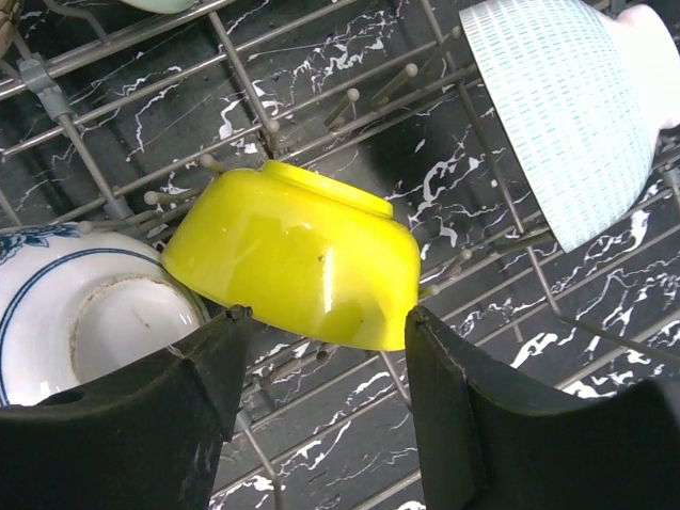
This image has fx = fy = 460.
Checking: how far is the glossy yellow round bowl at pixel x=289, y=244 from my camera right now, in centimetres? 15.8 cm
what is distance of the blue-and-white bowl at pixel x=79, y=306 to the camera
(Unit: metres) 0.141 m
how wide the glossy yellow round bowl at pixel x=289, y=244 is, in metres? 0.058 m
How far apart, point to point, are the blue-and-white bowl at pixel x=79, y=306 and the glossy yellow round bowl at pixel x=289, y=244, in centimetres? 6.8 cm
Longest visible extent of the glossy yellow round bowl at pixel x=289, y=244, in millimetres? 93 mm
